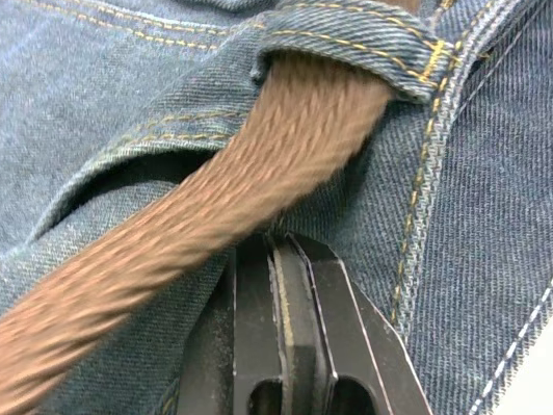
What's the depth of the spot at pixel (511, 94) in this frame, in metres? It's roughly 0.098 metres from the lens.
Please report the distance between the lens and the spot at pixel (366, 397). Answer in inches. Estimated at 2.1 inches.
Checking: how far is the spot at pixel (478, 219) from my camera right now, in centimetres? 9.1 centimetres, roughly.
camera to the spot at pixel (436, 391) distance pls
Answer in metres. The depth is 0.080 metres.
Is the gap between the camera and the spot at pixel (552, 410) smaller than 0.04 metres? Nope.
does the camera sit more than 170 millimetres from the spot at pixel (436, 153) Nope.
